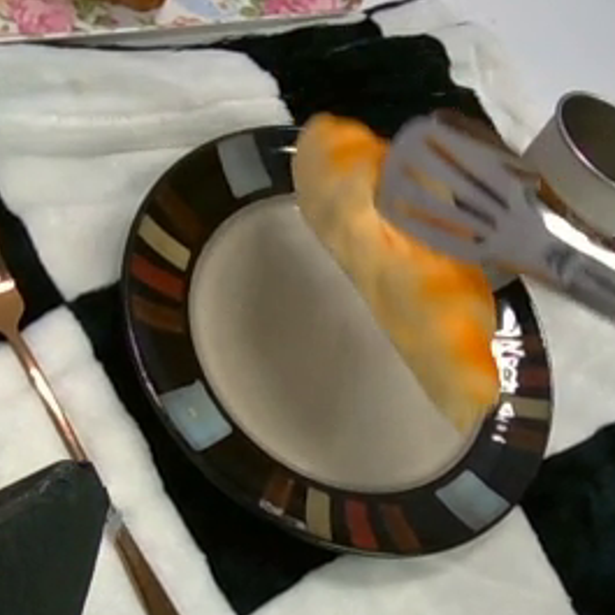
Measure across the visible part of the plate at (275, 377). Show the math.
Actual span ≈ 21.3 cm
Edges: (134, 223), (523, 492)
Apparent span = sqrt((523 - 134)^2 + (492 - 223)^2) = 473 px
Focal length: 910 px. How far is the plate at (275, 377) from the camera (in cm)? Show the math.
Distance from the camera = focal length * actual span / apparent span = 910 * 21.3 / 473 = 41.0 cm
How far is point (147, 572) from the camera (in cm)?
34.1
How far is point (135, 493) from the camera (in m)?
0.352
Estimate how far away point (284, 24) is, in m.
0.526
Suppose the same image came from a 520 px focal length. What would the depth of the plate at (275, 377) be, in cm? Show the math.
Distance from the camera = focal length * actual span / apparent span = 520 * 21.3 / 473 = 23.4 cm
